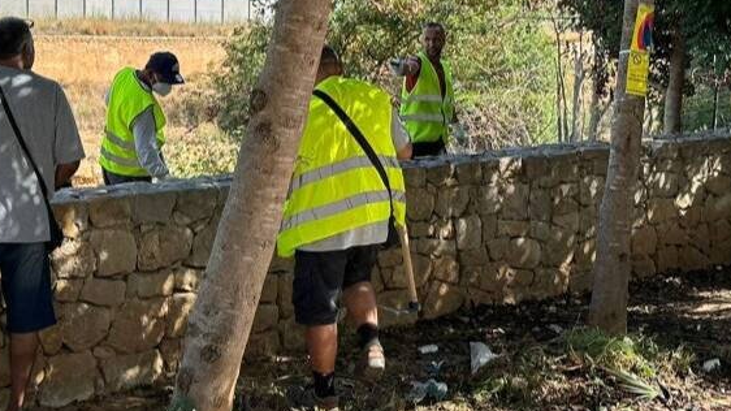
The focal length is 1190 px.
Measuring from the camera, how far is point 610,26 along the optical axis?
14.3 meters

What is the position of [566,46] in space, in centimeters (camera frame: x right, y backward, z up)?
(261, -1544, 208)

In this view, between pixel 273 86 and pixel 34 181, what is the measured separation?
1.20m

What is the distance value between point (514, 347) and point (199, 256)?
1836mm

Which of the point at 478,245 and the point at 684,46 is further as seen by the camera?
the point at 684,46

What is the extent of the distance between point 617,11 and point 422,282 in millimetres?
7928

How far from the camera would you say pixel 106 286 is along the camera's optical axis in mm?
5723

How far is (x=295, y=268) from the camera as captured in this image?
5804mm

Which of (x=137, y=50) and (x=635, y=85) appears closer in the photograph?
(x=635, y=85)

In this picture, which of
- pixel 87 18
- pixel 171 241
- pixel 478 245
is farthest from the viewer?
pixel 87 18

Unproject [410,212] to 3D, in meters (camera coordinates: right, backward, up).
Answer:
(0.26, -7.08, -0.04)

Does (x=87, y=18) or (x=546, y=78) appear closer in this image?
(x=546, y=78)

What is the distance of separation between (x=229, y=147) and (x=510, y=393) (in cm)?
979

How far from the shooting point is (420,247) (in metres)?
7.22

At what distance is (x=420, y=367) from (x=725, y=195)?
12.9ft

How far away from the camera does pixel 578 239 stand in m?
8.14

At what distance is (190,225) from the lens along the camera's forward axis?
604 cm

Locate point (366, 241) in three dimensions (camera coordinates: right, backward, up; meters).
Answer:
(0.00, -5.72, -0.17)

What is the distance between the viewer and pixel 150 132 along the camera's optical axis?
7582 millimetres

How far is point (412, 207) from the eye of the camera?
7.09 meters

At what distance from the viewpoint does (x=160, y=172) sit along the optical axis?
7.46 meters

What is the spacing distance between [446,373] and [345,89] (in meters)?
1.59

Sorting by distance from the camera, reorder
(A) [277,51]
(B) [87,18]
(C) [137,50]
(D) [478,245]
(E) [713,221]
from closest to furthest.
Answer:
1. (A) [277,51]
2. (D) [478,245]
3. (E) [713,221]
4. (C) [137,50]
5. (B) [87,18]
